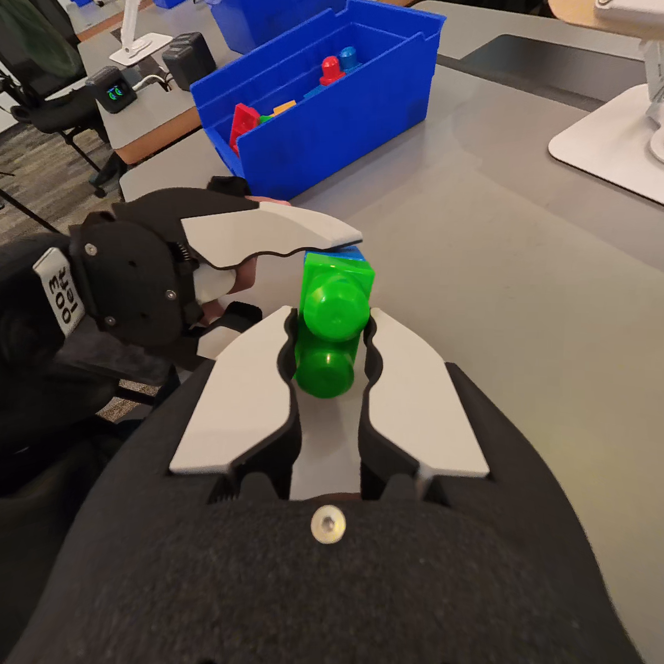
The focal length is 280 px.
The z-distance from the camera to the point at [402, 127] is 40.0 centimetres.
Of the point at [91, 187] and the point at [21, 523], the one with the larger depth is the point at [91, 187].
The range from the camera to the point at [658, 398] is 19.6 centimetres.
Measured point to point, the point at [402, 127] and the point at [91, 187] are 288.2 centimetres apart.
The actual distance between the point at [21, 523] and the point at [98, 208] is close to 256.5 centimetres.
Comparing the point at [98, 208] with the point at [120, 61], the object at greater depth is the point at [98, 208].
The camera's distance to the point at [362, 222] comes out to 34.4 centimetres.
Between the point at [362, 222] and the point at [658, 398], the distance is 30.3 centimetres.
